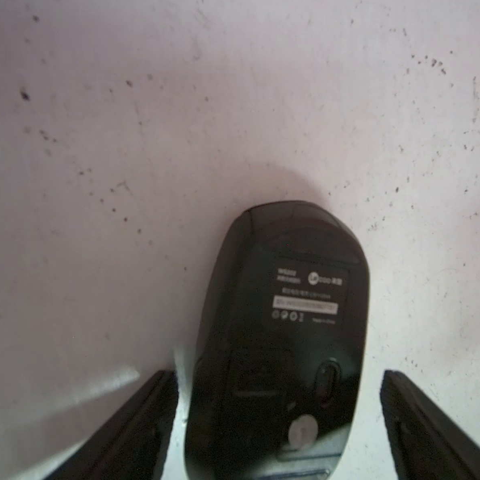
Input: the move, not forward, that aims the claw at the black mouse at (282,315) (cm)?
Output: 0.2 centimeters right; 3.2 centimeters up
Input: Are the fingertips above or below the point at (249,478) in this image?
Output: above
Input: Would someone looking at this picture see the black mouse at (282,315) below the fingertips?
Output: no
